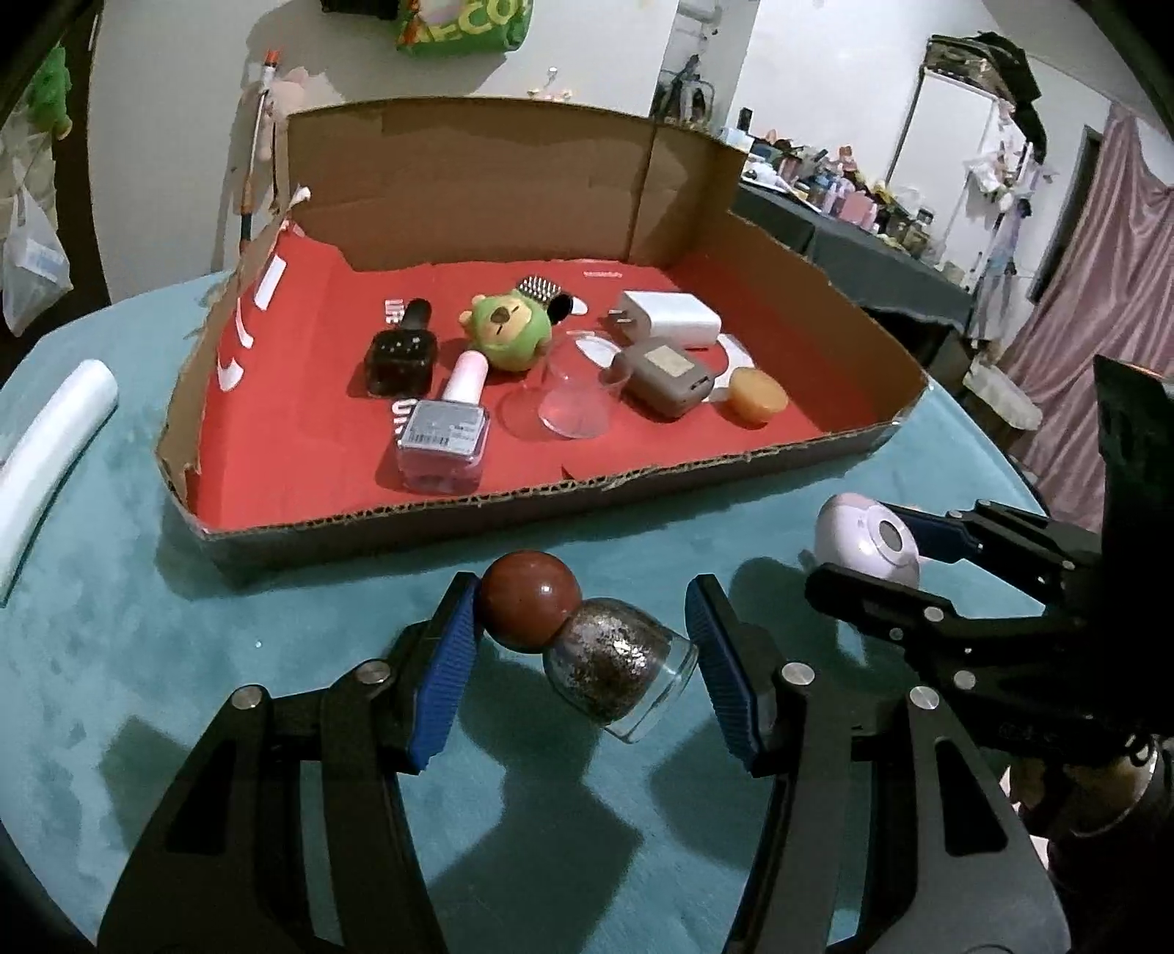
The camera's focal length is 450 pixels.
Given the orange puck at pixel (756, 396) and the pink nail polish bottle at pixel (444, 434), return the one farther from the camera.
The orange puck.
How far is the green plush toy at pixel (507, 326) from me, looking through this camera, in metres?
Around 0.212 metres.
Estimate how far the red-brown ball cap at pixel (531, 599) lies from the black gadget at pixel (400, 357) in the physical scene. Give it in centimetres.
Around 14.7 centimetres.
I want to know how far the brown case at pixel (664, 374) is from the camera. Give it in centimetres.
Around 22.8 centimetres.
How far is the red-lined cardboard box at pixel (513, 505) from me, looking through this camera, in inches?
Around 5.5 inches.
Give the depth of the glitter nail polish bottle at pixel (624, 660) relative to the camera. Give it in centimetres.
Around 9.4 centimetres.
